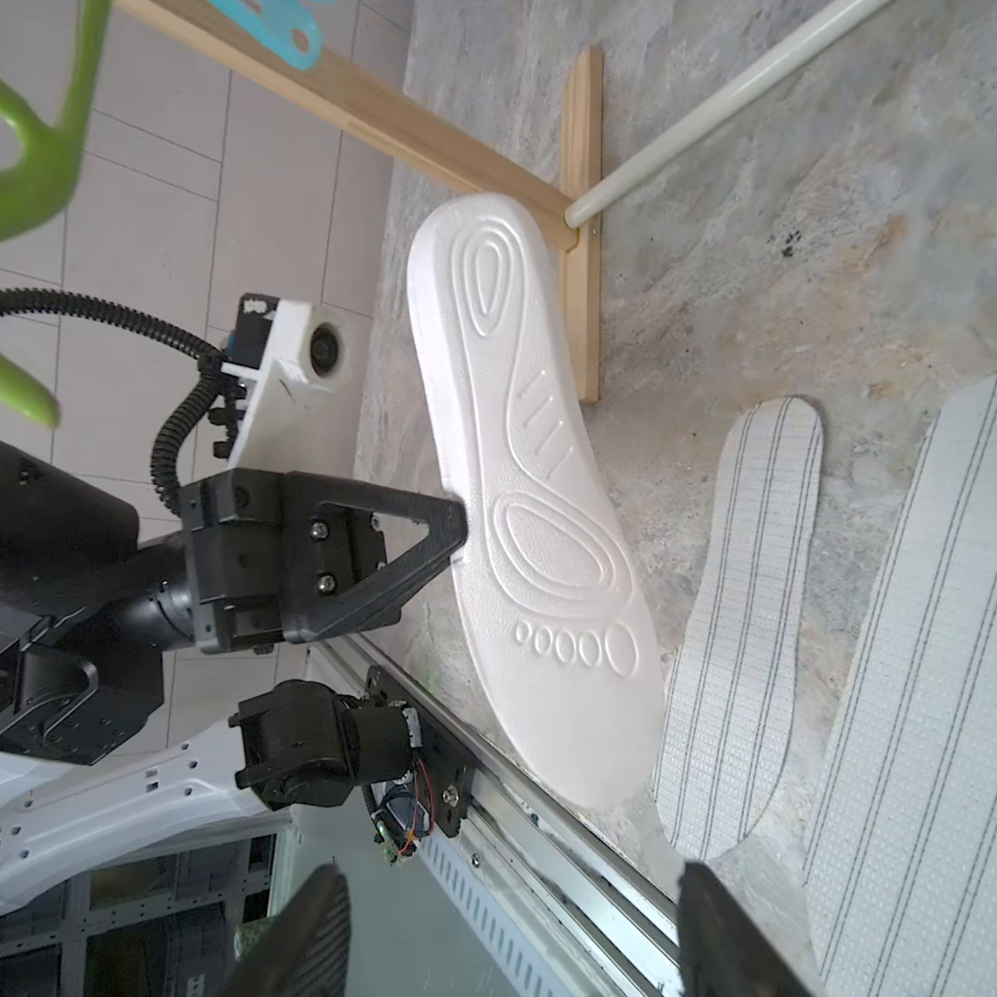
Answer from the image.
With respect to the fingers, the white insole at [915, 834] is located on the right.
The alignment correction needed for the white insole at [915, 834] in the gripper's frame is 16.5 centimeters right and 11.0 centimeters down.
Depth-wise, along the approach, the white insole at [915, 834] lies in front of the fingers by 10.2 centimeters.
